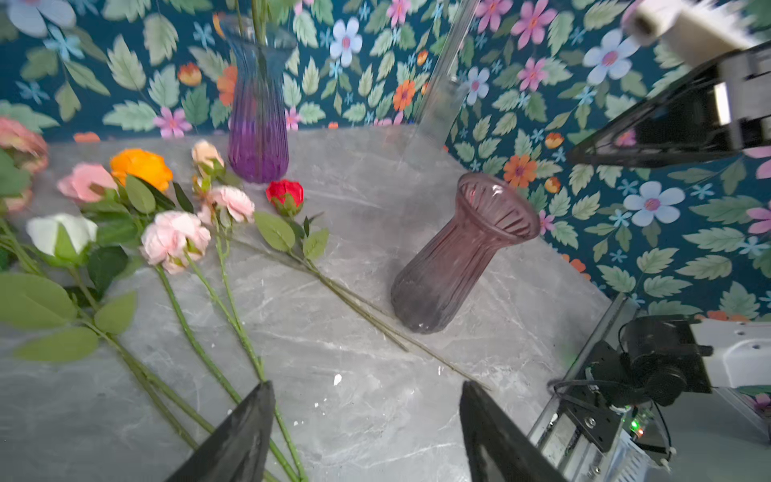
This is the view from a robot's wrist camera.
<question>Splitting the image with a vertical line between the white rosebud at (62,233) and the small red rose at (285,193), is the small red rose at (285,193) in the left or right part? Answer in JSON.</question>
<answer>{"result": "right"}</answer>
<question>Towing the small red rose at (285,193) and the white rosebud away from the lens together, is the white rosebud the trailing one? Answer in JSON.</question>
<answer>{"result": "yes"}</answer>
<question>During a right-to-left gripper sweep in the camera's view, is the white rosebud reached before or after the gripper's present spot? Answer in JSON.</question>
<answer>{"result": "after"}</answer>
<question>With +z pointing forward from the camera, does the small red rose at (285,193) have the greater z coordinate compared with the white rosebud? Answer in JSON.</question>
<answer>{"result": "yes"}</answer>
